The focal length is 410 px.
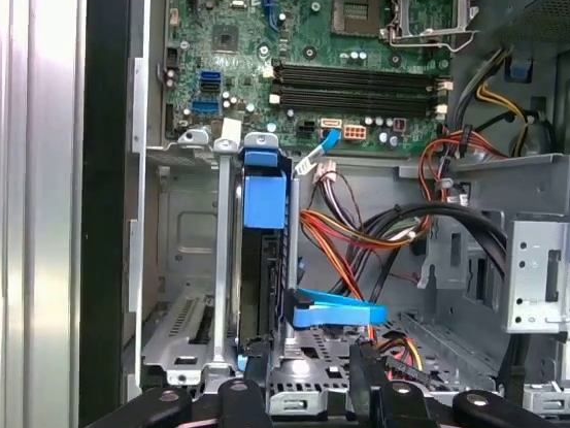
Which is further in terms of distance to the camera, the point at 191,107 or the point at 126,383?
the point at 191,107

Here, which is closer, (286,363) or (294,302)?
(294,302)

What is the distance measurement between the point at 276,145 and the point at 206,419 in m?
0.136

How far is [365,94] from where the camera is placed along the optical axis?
0.351 m

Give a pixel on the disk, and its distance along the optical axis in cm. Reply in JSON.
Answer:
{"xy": [263, 267], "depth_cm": 21.6}

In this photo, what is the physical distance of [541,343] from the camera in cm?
24.0

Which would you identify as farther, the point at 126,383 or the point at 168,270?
the point at 168,270

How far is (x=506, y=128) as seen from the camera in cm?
37.8

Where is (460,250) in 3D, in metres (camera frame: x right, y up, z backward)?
(0.139, -0.029, -0.326)

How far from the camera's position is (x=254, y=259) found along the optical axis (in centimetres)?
21.5

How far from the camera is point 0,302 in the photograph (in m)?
0.352

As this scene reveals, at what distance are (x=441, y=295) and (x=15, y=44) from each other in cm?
43.1

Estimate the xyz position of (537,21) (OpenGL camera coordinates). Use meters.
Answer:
(0.185, 0.142, -0.298)

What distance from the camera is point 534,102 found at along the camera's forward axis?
14.99 inches

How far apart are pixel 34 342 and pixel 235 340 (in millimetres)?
245

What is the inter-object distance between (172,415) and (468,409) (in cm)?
7.3

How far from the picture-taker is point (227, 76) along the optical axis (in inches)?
13.47

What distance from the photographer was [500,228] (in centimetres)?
26.4
